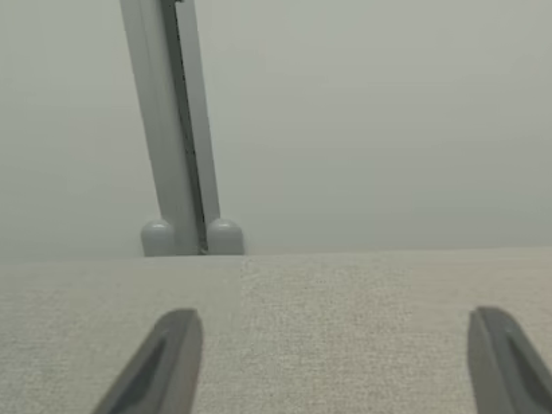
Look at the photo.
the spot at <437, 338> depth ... 12 in
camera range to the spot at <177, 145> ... 29 in
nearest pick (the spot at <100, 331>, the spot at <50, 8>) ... the spot at <100, 331>
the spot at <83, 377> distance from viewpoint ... 12 in
